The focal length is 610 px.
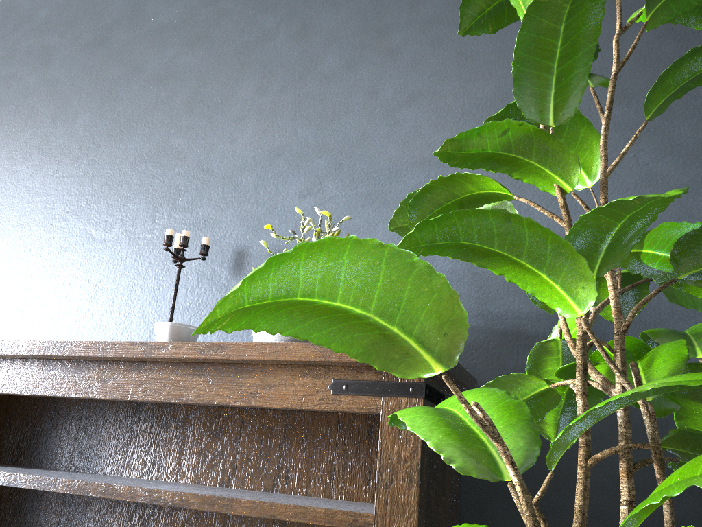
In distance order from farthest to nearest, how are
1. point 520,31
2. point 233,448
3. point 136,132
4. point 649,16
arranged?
point 136,132 > point 233,448 > point 649,16 > point 520,31

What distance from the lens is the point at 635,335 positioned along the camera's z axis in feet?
4.91

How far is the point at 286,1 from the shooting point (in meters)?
2.27

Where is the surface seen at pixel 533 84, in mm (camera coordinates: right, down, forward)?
(280, -290, 934)

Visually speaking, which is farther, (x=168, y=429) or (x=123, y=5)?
(x=123, y=5)

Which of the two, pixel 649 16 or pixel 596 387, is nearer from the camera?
pixel 596 387

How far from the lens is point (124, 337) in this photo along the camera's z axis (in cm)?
205

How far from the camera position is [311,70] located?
2129 mm

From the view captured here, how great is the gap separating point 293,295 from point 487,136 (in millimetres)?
528

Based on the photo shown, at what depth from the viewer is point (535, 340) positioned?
1576mm

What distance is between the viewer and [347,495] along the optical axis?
1.58 meters

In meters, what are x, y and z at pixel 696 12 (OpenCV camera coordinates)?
(0.64, -0.49, 1.14)

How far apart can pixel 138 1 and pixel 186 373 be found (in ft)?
6.20

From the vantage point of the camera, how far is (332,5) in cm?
219

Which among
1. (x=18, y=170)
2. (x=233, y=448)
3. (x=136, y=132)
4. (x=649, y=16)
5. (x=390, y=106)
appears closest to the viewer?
(x=649, y=16)

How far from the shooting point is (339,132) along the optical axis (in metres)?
2.00

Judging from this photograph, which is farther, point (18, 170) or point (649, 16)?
point (18, 170)

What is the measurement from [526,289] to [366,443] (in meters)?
0.90

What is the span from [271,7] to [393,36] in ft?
1.80

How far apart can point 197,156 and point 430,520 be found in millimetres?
1516

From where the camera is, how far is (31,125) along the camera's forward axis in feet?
8.45

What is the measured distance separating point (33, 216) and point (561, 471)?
6.91 feet

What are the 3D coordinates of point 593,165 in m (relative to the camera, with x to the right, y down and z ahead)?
(0.48, -0.21, 1.19)
